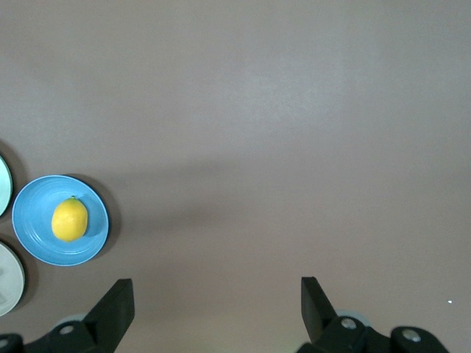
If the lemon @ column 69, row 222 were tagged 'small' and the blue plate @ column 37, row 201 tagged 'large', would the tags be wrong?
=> No.
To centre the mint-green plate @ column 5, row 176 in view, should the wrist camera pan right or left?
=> Left.
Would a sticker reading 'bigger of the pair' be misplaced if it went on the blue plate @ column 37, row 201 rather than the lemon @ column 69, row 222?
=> No.
